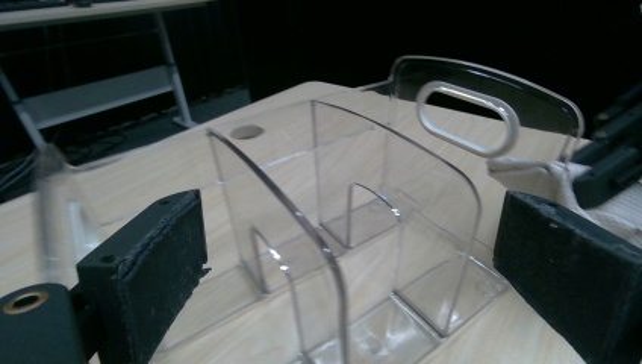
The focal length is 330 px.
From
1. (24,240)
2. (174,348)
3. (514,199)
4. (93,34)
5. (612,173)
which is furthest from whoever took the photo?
(93,34)

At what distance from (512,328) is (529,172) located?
0.345 feet

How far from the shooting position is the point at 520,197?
0.070 metres

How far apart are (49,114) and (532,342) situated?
200.8cm

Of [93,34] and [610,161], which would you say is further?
[93,34]

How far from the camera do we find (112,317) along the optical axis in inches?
2.31

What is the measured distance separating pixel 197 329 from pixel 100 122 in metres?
2.121

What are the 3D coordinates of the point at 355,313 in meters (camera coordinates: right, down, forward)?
(0.026, 0.094, 0.234)

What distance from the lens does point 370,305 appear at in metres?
0.239

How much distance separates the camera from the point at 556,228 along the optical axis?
61mm

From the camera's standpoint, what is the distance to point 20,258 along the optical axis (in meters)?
0.294

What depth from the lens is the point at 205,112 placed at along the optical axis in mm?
2188

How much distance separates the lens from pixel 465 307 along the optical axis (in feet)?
0.767

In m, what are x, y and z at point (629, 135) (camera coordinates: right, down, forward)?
(0.192, -0.028, 0.201)

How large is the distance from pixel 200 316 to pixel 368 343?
12.1cm

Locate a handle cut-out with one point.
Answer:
[465, 117]

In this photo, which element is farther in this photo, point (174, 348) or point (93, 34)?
point (93, 34)

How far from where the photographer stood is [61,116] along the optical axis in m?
1.588
